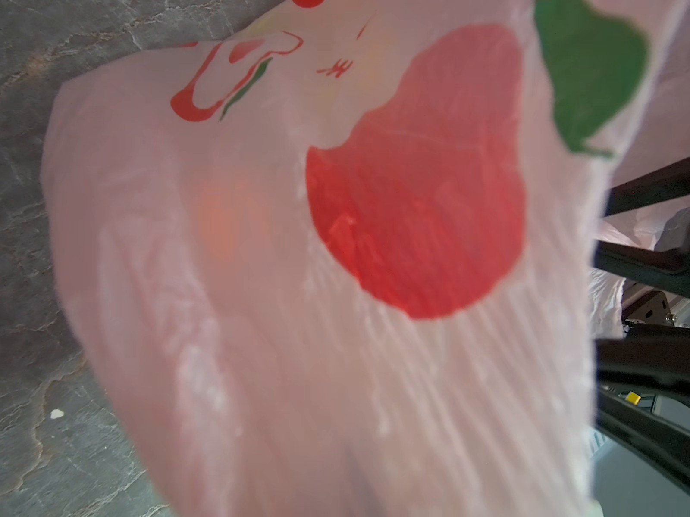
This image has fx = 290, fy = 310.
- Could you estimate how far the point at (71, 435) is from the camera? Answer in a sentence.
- Relative to the camera, the point at (71, 435) sits at a depth of 185 mm.
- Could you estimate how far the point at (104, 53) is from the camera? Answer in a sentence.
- Relative to the camera, the point at (104, 53) sits at a depth of 204 mm.
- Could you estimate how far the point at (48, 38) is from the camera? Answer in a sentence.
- Relative to the camera, the point at (48, 38) sits at a depth of 194 mm.
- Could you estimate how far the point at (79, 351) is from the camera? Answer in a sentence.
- Relative to the camera, the point at (79, 351) sits at a depth of 189 mm.
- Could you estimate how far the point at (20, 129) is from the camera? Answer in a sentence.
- Relative to the camera, the point at (20, 129) sits at a depth of 186 mm.
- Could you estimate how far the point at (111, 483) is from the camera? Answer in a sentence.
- Relative to the camera, the point at (111, 483) sits at a depth of 191 mm.
